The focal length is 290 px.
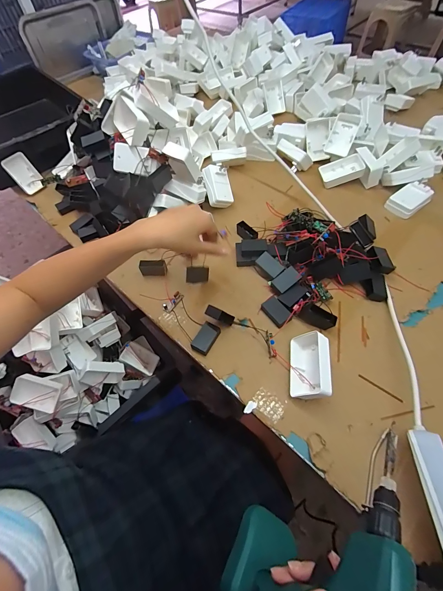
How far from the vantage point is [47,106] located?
1007 mm

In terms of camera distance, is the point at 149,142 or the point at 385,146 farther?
the point at 385,146

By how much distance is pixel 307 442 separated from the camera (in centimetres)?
39.7

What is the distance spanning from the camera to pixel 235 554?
313 mm

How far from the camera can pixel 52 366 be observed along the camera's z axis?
2.086 feet

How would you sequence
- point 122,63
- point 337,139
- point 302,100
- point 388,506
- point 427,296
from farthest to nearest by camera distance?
point 122,63
point 302,100
point 337,139
point 427,296
point 388,506

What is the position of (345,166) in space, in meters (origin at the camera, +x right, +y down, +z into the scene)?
(0.292, -0.306, 0.668)

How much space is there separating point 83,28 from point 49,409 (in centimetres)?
132.3

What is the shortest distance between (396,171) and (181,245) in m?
0.542

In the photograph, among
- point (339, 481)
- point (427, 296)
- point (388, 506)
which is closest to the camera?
point (388, 506)

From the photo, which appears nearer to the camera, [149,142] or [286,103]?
[149,142]

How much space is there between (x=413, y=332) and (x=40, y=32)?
1437 millimetres

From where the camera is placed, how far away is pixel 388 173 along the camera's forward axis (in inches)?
25.01

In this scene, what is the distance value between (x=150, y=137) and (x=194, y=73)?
0.582 metres

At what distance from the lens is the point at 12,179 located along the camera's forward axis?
69.6 centimetres

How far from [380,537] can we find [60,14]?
1524 millimetres

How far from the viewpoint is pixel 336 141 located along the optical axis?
2.228ft

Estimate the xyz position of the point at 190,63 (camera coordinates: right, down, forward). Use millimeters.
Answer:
(-106, -781, 920)

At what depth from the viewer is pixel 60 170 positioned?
706 mm

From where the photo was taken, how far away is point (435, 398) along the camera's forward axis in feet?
1.379

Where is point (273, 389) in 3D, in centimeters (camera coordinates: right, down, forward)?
(7.6, 13.9, 43.4)

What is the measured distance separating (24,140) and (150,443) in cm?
76.1

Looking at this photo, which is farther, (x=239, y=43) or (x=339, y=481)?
(x=239, y=43)
